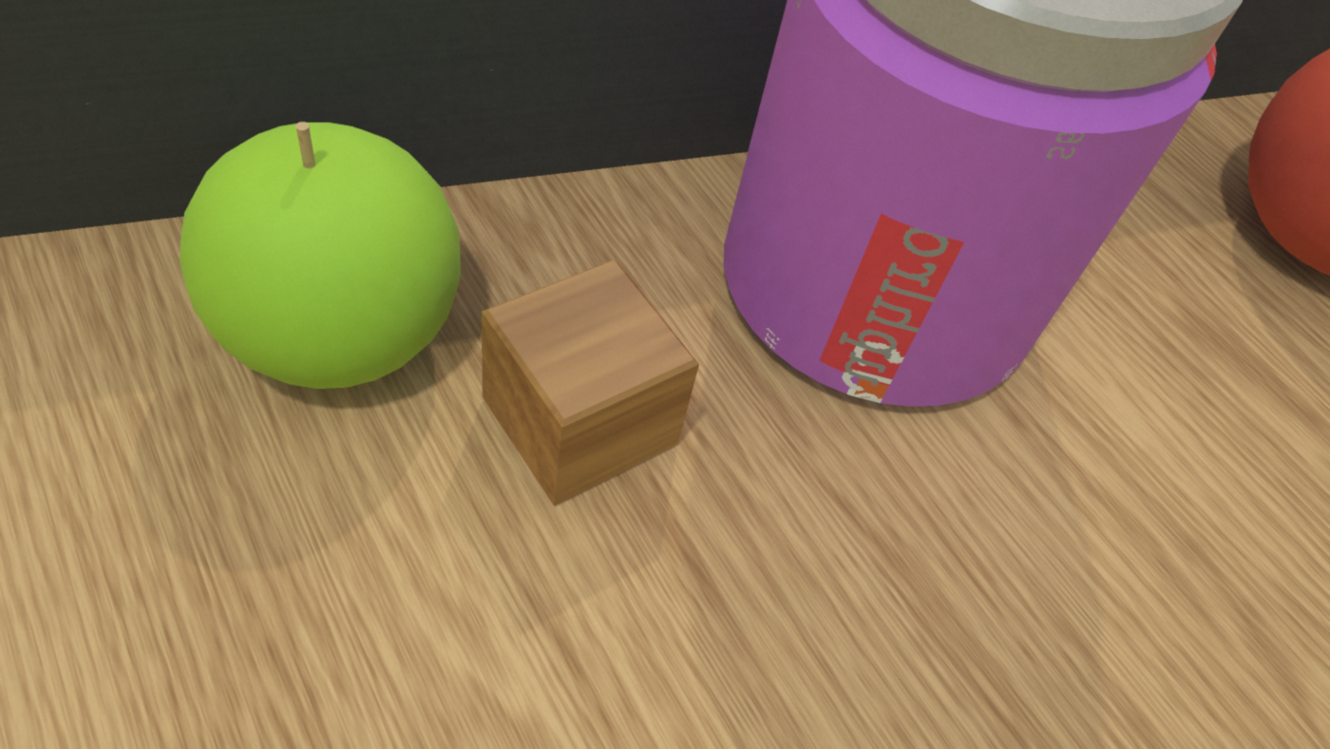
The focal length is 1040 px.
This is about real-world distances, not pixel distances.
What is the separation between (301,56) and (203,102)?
0.086 feet

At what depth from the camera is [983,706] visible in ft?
0.732

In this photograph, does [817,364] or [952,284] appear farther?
[817,364]

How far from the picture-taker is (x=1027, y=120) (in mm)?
190

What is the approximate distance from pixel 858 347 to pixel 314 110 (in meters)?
0.147

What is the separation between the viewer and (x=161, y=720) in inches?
7.83

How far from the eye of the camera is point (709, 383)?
0.265 m

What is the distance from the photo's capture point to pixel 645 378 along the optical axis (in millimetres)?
220

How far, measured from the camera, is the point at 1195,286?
0.312 m

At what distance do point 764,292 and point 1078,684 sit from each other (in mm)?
115

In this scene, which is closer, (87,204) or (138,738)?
(138,738)

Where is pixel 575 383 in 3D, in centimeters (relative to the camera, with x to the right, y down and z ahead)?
(-1.9, 0.2, 21.7)

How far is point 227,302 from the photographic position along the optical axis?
212 mm

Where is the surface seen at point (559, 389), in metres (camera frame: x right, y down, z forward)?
(-0.022, 0.003, 0.215)

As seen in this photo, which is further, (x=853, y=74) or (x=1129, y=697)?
(x=1129, y=697)

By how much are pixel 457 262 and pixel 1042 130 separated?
126mm

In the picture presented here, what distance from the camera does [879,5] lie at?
0.194m
